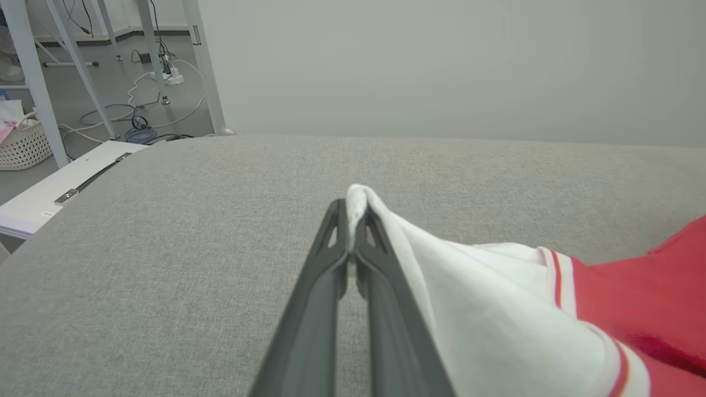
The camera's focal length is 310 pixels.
The distance from the pale woven basket located at (10, 154) to the point at (166, 191) is 1131 millimeters.
The straight-line distance between the point at (354, 319) and the point at (205, 66) is 602 millimeters.
The camera is separated from the point at (437, 41) by 546 millimeters.
The point at (437, 41) lies at a distance from the point at (221, 292) of about 545 millimeters.
The difference in camera distance, the pale woven basket located at (10, 154) minus the point at (221, 292), is 691 millimeters.
Along the viewing axis, the point at (205, 66) lies beyond the point at (166, 191) by 280 millimeters.
Going straight from the point at (172, 365) to the point at (73, 47) covers 1313 millimeters.
